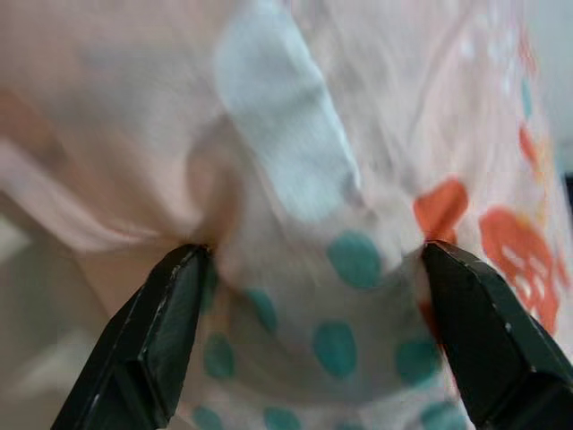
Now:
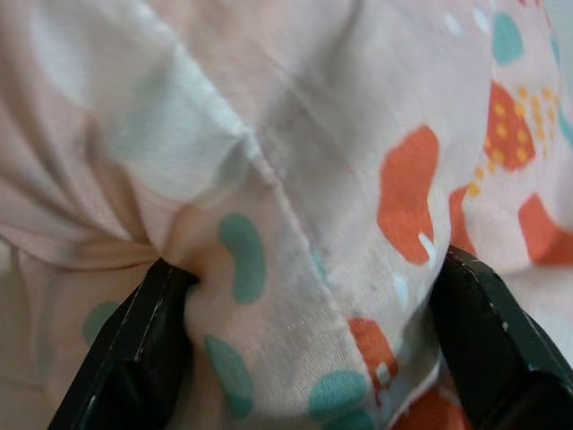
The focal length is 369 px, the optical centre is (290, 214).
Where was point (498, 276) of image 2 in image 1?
on the gripper
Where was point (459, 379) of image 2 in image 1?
on the gripper
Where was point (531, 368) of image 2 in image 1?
on the gripper
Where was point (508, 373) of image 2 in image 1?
on the gripper
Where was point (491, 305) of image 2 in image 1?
on the gripper
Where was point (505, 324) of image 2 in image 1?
on the gripper
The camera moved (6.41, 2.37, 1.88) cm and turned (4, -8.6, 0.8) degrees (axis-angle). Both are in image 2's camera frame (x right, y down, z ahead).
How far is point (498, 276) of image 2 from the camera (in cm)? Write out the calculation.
Same point in image 1: it moves with the camera, so can't triangulate
Estimated depth ≈ 8.2 cm
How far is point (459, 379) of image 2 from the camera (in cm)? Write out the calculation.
Same point in image 1: it moves with the camera, so can't triangulate
Estimated depth ≈ 8.4 cm
